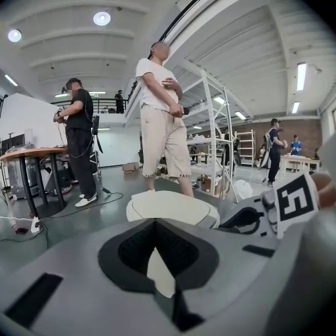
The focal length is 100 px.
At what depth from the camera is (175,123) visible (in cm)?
89.5

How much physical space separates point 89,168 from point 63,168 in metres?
1.049

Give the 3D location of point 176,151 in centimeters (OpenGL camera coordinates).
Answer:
(7.6, 14.7, -90.3)

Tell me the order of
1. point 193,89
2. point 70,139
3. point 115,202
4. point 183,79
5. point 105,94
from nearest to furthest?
point 70,139 → point 115,202 → point 193,89 → point 183,79 → point 105,94

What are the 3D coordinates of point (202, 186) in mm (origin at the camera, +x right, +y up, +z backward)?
(630, -326, -1775)

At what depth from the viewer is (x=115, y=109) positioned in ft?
14.246

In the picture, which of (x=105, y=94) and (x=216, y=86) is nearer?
(x=216, y=86)

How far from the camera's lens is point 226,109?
1422mm

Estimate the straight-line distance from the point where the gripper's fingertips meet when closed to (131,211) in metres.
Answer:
0.208

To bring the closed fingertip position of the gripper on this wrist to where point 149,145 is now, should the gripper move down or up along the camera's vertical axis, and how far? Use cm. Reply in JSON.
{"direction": "up", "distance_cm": 25.9}

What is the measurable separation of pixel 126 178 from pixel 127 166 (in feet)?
2.425

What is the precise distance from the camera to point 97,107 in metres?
3.682

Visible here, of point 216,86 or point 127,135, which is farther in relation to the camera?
point 127,135

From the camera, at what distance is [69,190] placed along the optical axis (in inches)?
54.56

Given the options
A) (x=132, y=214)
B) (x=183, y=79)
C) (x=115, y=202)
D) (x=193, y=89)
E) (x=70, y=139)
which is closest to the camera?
(x=132, y=214)

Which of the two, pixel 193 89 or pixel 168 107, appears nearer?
pixel 168 107

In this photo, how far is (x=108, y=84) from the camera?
4.628 metres

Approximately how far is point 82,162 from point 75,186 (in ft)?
4.747

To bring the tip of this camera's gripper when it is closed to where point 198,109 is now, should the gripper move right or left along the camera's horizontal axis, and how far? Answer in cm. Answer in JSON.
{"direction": "right", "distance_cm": 45.4}

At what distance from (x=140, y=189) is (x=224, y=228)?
5.134 feet

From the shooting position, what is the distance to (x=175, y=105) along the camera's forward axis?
2.465 ft

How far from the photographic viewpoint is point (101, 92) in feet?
15.848

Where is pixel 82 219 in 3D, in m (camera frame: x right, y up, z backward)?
(-0.839, -0.527, -0.700)

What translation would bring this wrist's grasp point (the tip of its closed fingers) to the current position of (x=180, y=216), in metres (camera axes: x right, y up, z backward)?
(0.044, -0.071, -0.135)

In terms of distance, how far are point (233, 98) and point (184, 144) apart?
3658 mm

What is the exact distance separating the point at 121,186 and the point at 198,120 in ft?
6.487

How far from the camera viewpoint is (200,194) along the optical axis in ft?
4.412
